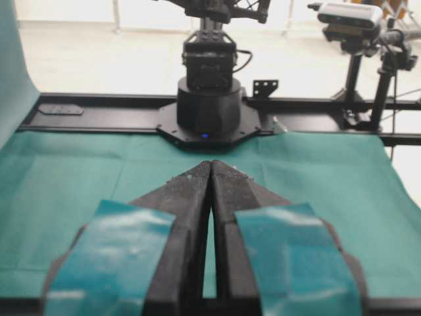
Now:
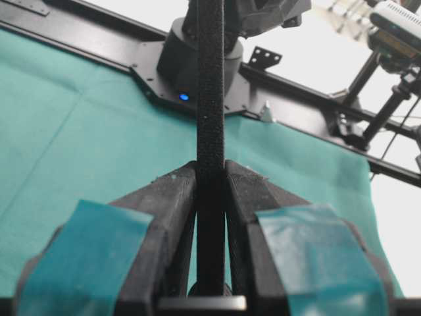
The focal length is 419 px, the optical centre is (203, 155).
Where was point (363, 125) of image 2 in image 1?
[369, 112]
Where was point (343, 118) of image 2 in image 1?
[349, 112]
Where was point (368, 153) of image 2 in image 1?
[381, 132]
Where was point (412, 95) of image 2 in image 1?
[398, 71]
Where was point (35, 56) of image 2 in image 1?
[82, 143]
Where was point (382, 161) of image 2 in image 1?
[395, 134]
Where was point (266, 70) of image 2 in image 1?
[269, 96]
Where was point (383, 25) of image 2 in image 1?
[330, 20]
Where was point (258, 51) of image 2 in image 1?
[257, 84]
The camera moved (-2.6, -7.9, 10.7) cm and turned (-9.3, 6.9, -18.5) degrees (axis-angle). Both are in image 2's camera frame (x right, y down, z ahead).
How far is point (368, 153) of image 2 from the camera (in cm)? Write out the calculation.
Same point in image 1: (381, 132)
Lens distortion: small
Without the rotation = (381, 132) rotated by (9.3, -6.9, 18.5) degrees = (335, 115)
Shift in y = 115 - 153 = -38 px
Pixels from centre = 115 - 155 = -40 px
Depth = (focal length * move down - pixels from centre * move ahead) / shift = (419 * (-7.9) - (-40) * 10.7) / (-38) = (-3310.1 - (-428)) / (-38) = -2882.1 / (-38) = 75.8 cm
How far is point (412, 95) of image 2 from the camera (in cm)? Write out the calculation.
Same point in image 1: (398, 71)
Lens distortion: small
Without the rotation = (398, 71) rotated by (9.3, -6.9, 18.5) degrees = (372, 63)
Shift in x = 372 - 412 = -40 px
Pixels from centre = 372 - 203 = 169 px
Depth = (focal length * move right - pixels from centre * move ahead) / shift = (419 * (-2.6) - 169 * 10.7) / (-40) = (-1089.4 - 1808.3) / (-40) = -2897.7 / (-40) = 72.4 cm
